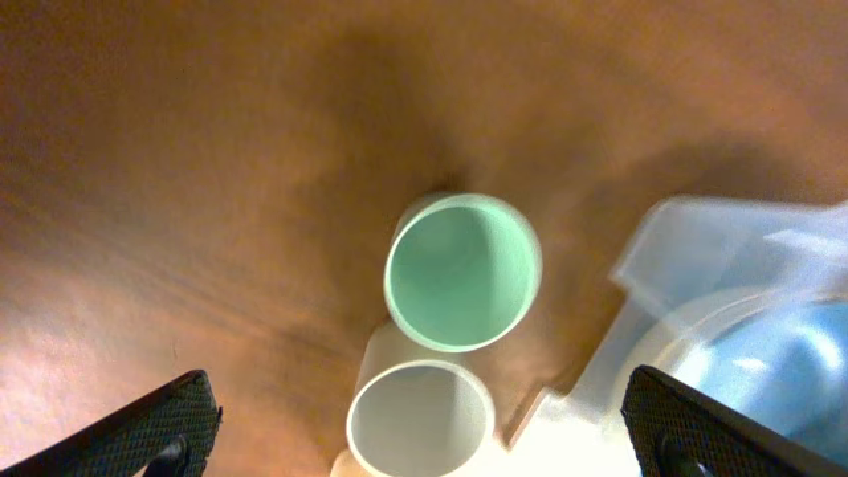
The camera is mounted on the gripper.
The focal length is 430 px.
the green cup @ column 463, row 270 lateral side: Right
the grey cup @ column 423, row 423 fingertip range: 19 cm
